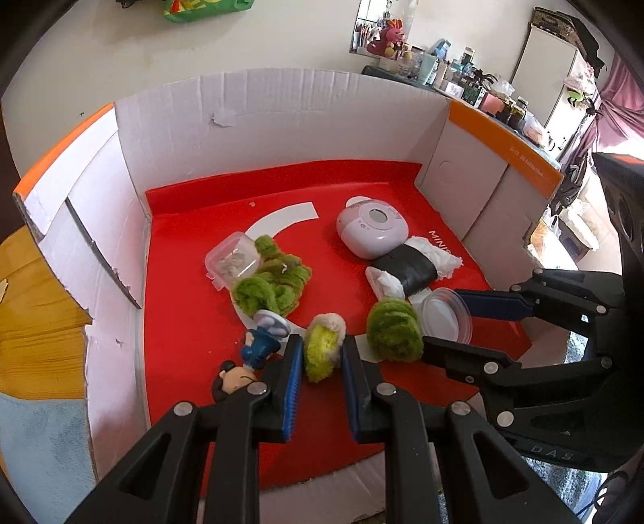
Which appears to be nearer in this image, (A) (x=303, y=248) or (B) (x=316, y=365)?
(B) (x=316, y=365)

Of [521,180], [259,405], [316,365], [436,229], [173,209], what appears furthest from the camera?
[436,229]

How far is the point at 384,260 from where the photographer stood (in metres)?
0.15

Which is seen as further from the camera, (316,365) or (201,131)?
(201,131)

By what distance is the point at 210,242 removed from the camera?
16.3 cm

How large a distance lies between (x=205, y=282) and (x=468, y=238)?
0.22m

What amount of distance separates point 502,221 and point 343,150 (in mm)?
147

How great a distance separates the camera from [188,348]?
0.12 m

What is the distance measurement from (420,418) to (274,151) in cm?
19.0

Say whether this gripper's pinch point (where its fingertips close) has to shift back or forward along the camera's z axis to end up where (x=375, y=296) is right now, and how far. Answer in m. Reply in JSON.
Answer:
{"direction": "forward", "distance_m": 0.026}

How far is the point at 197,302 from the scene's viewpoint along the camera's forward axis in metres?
0.14

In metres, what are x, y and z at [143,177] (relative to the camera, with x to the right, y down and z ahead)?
(-0.134, -0.076, 0.136)

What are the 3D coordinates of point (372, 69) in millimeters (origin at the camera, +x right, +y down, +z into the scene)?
(223, -947, 797)

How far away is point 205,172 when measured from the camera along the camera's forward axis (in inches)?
6.31

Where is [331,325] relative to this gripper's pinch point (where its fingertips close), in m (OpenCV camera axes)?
(0.004, -0.014, -0.016)

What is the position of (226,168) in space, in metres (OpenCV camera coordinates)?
(-0.074, -0.085, 0.165)

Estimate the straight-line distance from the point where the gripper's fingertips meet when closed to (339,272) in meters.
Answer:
0.05

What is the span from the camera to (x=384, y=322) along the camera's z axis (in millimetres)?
119

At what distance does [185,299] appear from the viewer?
5.34 inches

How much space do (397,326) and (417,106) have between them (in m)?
0.19

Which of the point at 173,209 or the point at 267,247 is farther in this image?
the point at 173,209

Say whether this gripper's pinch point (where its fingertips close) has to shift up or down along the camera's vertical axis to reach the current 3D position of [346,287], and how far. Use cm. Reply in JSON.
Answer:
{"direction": "up", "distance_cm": 3.0}

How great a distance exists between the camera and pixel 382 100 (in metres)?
0.16

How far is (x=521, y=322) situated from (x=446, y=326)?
0.09m

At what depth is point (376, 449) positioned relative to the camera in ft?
0.33

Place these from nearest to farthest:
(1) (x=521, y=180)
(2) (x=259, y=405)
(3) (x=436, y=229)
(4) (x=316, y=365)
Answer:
(2) (x=259, y=405), (4) (x=316, y=365), (1) (x=521, y=180), (3) (x=436, y=229)

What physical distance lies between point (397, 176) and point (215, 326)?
8.36 inches
